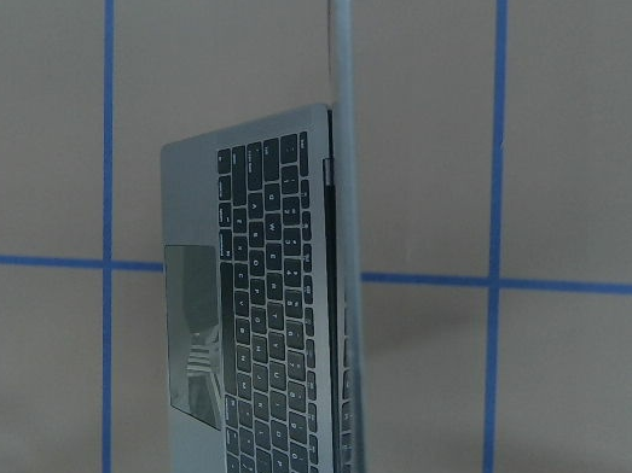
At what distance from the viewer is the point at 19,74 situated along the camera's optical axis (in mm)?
605

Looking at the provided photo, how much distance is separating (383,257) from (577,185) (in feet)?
0.625

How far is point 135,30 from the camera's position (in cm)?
58.0

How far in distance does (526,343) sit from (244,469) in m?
0.309

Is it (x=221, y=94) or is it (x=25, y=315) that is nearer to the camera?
(x=221, y=94)

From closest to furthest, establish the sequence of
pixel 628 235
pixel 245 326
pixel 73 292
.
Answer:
pixel 245 326 → pixel 628 235 → pixel 73 292

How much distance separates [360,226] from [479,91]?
17.0cm

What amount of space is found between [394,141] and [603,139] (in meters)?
0.189

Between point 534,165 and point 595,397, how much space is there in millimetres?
223

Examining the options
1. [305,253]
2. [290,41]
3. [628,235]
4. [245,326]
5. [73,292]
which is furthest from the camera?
[73,292]

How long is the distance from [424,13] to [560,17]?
0.403 ft

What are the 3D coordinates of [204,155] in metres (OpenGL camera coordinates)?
(-0.073, 0.053, -0.365)

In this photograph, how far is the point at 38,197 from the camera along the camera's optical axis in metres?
0.610

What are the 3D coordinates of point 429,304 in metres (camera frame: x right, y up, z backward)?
(0.110, -0.066, -0.545)

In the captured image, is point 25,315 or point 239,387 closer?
point 239,387

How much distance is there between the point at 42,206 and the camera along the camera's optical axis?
0.609 meters

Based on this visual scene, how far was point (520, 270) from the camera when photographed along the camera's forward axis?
53.0 cm

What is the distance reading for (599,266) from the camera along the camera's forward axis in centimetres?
51.8

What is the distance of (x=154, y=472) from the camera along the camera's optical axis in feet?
1.971

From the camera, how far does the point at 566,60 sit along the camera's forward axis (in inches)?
20.14

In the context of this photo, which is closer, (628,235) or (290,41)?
(628,235)

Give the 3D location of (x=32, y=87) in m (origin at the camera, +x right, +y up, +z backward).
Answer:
(-0.308, 0.162, -0.604)

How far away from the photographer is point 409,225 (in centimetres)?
54.5
